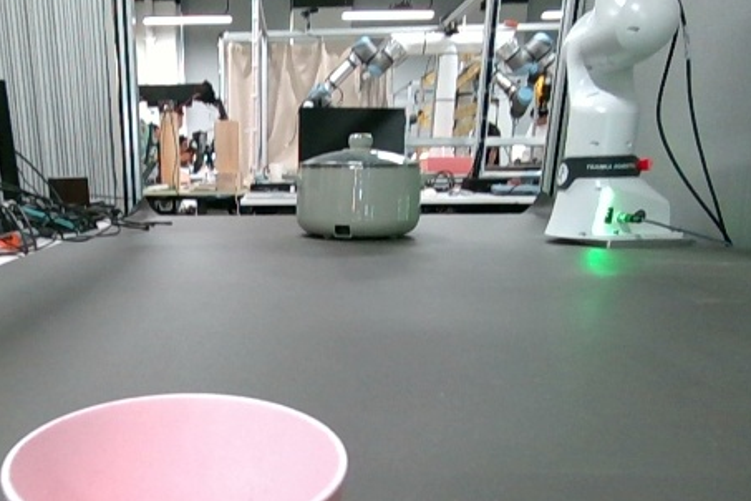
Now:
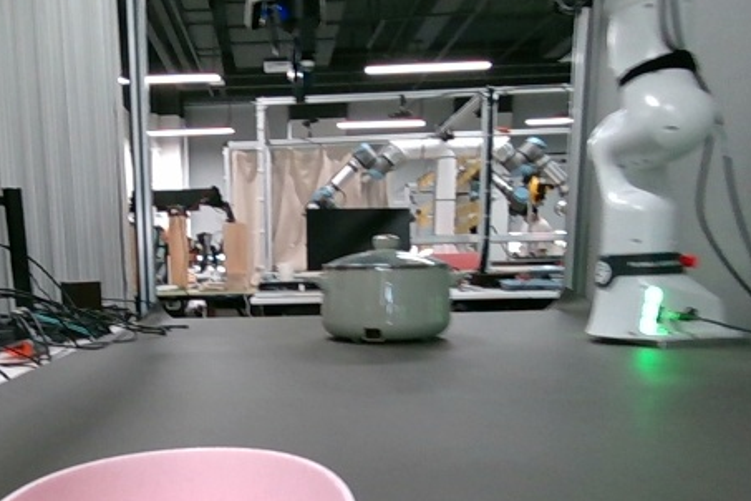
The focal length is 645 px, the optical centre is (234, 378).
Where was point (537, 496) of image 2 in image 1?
[427, 353]
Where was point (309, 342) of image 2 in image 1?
[283, 238]
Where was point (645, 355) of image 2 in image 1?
[594, 255]
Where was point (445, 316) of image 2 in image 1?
[413, 215]
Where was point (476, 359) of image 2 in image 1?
[432, 254]
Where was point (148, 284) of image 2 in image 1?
[134, 181]
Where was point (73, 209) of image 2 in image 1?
[62, 103]
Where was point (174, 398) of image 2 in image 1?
[146, 282]
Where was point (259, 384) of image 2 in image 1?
[226, 271]
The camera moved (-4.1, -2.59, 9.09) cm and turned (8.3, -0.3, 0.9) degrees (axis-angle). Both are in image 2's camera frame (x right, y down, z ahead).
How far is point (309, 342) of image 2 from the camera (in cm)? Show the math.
In image 1: (283, 238)
Lens distortion: small
With the camera's turn undone = (283, 238) rotated by (-8.3, 0.3, -0.9) degrees = (284, 333)
Parallax in x = 284 - 309 = -25 px
Pixels from centre = 284 - 234 = 50 px
Depth = (focal length * move right - pixels from centre * move ahead) / parallax = (645 * (-4.1) - 50 * 9.09) / (-25) = (-2644.5 - 454.5) / (-25) = -3099 / (-25) = 124.0 cm
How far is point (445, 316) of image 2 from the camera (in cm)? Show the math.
In image 1: (413, 215)
Lens distortion: small
With the camera's turn undone = (413, 215) rotated by (-8.3, 0.3, -0.9) degrees = (410, 309)
Parallax in x = 410 - 445 = -35 px
Pixels from centre = 410 - 234 = 176 px
Depth = (focal length * move right - pixels from centre * move ahead) / parallax = (645 * (-4.1) - 176 * 9.09) / (-35) = (-2644.5 - 1599.84) / (-35) = -4244.34 / (-35) = 121.3 cm
